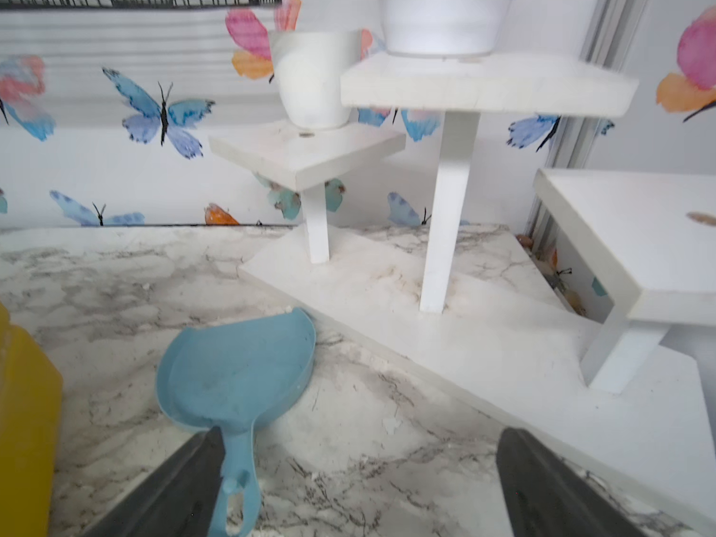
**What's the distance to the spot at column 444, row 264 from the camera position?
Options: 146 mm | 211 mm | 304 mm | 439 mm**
304 mm

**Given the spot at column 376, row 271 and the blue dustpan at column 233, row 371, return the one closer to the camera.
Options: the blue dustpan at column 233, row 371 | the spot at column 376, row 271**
the blue dustpan at column 233, row 371

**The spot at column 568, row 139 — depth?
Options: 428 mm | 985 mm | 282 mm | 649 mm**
428 mm

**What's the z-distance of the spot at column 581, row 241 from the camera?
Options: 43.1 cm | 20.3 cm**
20.3 cm

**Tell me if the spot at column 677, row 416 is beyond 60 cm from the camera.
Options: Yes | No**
No

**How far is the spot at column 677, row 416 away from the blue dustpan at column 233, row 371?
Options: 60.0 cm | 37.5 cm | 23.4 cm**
37.5 cm

